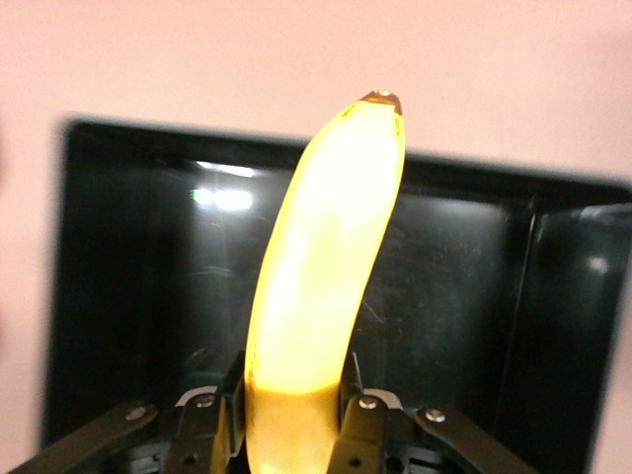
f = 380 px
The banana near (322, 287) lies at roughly 4.9 inches from the camera.
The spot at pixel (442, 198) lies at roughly 11.5 inches from the camera.
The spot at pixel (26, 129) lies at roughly 12.8 inches from the camera.
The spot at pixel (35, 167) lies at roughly 12.9 inches from the camera.
